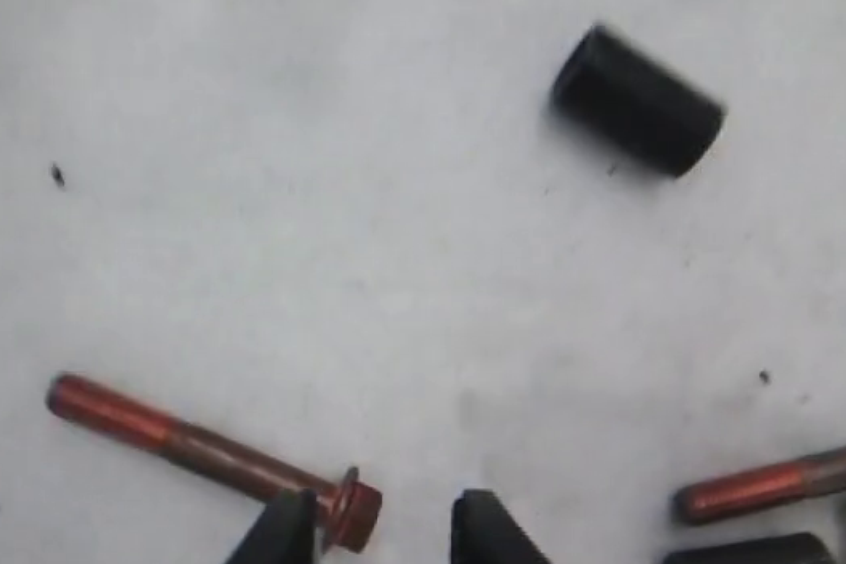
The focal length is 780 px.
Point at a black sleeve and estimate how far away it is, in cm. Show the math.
Pixel: (639, 98)
Opposite edges: (566, 59), (705, 152)
Size in the image = √((705 - 566)² + (152 - 59)²) = 167 px
Real size ≈ 3.5 cm
Depth = focal length · real size / size in the image = 780 · 3.5 / 167 = 16.3 cm
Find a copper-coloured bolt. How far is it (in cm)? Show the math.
Pixel: (196, 445)
Opposite edges: (61, 373), (374, 522)
Size in the image = √((374 - 61)² + (522 - 373)²) = 347 px
Real size ≈ 7.7 cm
Depth = focal length · real size / size in the image = 780 · 7.7 / 347 = 17.3 cm
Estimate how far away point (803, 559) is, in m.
0.18
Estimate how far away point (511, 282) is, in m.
0.18
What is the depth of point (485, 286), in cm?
18.3
